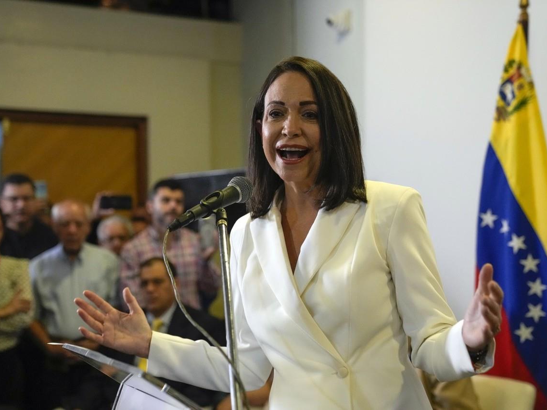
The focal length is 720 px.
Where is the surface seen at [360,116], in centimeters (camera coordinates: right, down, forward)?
(58, -59, 485)

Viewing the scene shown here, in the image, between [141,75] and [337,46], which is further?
[141,75]

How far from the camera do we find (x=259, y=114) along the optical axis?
177 cm

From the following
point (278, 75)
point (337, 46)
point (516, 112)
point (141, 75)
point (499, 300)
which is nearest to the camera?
point (499, 300)

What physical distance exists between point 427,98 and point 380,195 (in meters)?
2.73

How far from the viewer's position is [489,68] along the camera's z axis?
12.2 feet

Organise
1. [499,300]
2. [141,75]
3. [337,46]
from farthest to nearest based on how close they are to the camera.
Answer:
[141,75] → [337,46] → [499,300]

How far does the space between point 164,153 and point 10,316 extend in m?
2.95

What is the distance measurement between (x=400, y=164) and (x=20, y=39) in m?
3.59

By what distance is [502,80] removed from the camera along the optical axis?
134 inches

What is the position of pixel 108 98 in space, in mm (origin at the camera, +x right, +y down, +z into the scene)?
(-1494, -960, 6473)

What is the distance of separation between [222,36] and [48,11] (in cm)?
161

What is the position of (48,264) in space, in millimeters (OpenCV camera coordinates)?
(-1394, 370, 4443)

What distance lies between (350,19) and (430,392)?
9.31ft

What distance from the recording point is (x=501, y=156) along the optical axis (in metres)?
3.38

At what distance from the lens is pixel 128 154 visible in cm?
672

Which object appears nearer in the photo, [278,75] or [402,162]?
[278,75]

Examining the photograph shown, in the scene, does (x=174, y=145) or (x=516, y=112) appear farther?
(x=174, y=145)

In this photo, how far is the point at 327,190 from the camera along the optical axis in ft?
5.38

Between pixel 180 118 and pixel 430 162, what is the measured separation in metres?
3.18

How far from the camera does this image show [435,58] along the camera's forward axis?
412 cm

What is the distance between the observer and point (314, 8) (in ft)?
18.4

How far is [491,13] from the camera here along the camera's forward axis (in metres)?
3.72
